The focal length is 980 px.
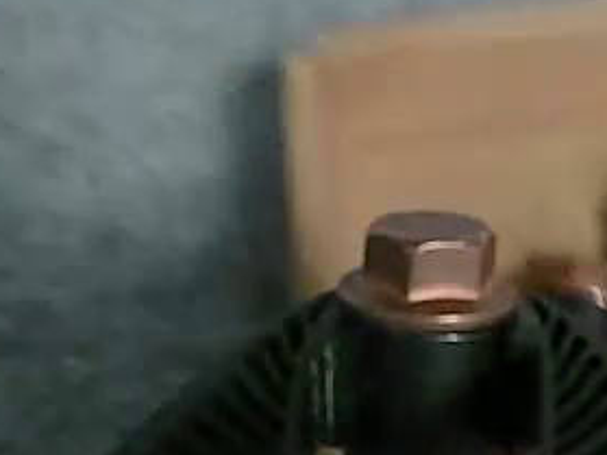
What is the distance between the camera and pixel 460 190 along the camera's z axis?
0.23 metres

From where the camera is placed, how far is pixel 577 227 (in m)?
0.23

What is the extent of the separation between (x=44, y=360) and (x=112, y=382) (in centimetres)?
1.6

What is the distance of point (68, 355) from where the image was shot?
0.23m

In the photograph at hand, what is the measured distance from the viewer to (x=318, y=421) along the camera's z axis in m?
0.11

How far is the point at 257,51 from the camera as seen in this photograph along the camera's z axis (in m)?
0.26

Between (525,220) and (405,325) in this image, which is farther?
(525,220)

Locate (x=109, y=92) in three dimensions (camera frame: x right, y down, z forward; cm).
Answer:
(-4.8, -3.5, 26.1)

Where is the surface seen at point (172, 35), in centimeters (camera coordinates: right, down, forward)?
(-3.4, -5.1, 26.7)

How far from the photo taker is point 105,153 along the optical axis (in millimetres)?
252

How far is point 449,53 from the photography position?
0.21 m

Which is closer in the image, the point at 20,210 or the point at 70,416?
the point at 70,416

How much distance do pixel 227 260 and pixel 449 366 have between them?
0.13 meters

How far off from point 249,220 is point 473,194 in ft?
0.17

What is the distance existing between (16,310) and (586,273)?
126 millimetres

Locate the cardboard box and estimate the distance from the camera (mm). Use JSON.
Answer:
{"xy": [481, 116], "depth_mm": 234}

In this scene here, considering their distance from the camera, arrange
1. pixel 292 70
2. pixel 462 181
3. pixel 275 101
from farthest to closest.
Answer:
pixel 275 101
pixel 462 181
pixel 292 70

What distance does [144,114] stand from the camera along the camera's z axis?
256mm
